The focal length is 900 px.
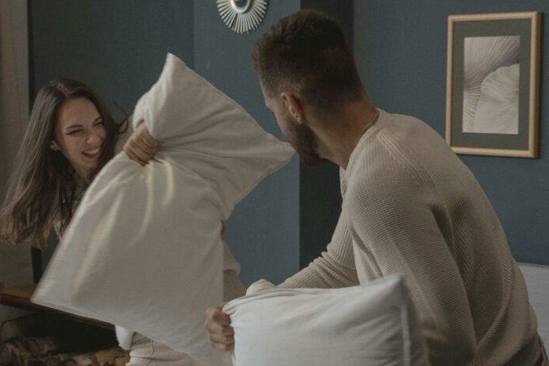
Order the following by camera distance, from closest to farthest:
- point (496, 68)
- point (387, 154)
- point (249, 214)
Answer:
point (387, 154) < point (496, 68) < point (249, 214)

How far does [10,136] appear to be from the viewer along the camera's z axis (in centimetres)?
435

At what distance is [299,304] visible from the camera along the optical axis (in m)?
1.44

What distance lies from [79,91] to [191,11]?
1.66 m

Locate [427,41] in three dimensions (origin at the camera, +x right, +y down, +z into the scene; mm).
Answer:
(554, -515, 3283)

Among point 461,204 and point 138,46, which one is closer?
point 461,204

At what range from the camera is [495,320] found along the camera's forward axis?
1496mm

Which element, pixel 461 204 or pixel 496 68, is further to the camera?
pixel 496 68

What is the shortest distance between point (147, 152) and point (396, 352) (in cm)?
113

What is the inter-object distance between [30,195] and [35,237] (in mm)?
130

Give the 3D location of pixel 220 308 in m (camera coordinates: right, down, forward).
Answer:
(-0.10, 0.24, 1.72)

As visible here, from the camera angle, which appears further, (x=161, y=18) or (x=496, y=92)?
(x=161, y=18)

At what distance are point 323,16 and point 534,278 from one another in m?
1.59

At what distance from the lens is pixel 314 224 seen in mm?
3571

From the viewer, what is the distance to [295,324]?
140 centimetres

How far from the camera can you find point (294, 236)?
3.54 metres

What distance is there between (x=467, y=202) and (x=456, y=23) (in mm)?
1845

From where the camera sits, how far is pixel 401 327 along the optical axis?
1.27 m

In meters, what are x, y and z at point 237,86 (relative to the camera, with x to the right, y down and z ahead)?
(-0.15, -0.40, 3.70)

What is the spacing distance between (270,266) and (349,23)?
3.37 ft

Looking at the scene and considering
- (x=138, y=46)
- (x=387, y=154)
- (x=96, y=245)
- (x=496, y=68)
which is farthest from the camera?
(x=138, y=46)

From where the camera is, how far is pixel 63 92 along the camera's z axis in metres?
2.75

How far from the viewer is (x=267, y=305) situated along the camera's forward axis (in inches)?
59.2
